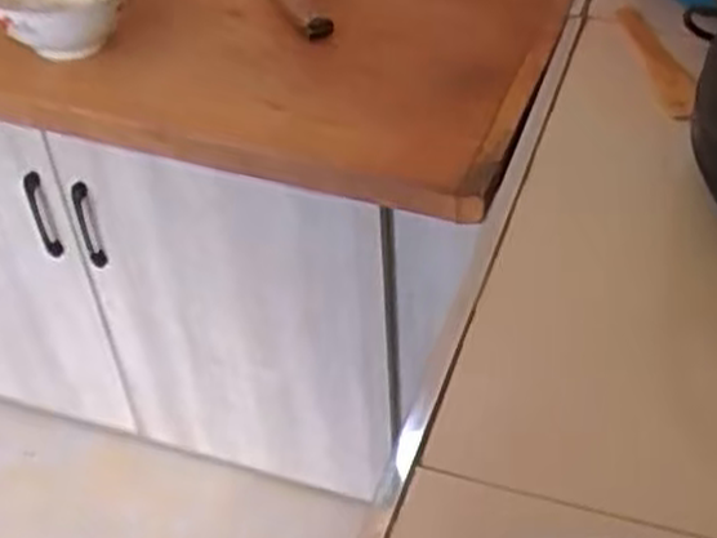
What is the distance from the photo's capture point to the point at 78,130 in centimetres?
97.8

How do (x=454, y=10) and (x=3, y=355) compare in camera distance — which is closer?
(x=454, y=10)

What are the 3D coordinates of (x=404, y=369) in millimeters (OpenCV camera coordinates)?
(60, 125, 1242)

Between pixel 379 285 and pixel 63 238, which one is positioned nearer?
pixel 379 285

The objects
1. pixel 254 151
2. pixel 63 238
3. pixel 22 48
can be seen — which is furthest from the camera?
pixel 63 238

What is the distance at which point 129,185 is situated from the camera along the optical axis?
116.9cm

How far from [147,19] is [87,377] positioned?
0.596m

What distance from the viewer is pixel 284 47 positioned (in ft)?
3.395

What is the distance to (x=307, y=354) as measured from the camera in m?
1.271

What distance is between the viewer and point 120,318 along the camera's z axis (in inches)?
54.06

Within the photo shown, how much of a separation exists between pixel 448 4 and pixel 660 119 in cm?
37.0

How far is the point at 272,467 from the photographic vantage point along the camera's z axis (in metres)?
1.472

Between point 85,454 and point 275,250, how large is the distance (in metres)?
0.652

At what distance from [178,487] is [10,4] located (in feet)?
2.648

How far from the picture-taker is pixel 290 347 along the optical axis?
50.29 inches

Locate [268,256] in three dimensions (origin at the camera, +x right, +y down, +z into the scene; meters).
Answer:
(-0.100, -0.016, 1.156)

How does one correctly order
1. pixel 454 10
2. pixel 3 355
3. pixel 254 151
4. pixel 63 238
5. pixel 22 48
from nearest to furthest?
1. pixel 254 151
2. pixel 22 48
3. pixel 454 10
4. pixel 63 238
5. pixel 3 355

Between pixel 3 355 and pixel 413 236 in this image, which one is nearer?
pixel 413 236

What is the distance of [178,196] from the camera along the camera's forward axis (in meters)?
1.145

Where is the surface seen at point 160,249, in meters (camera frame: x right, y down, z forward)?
(-0.235, -0.026, 1.238)

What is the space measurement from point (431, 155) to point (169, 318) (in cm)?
58.9

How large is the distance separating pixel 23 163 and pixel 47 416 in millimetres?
551

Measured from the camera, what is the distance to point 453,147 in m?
0.875
